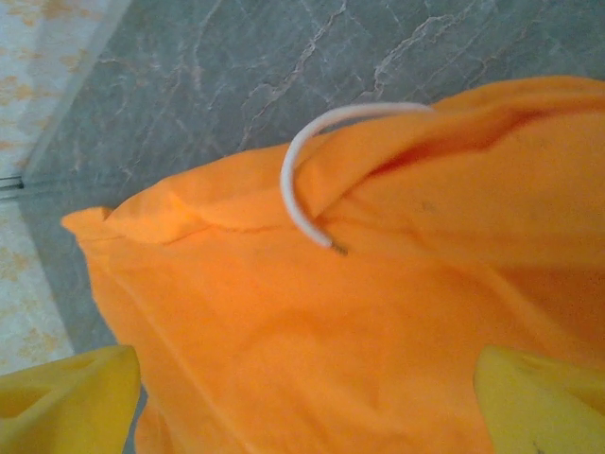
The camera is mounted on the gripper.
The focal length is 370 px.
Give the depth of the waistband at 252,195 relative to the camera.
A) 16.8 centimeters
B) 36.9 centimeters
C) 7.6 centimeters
A
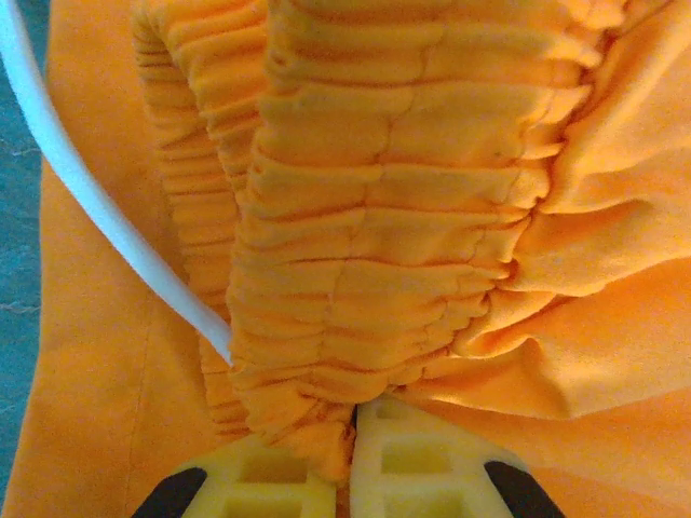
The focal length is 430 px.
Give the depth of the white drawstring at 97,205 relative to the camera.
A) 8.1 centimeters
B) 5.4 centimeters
A
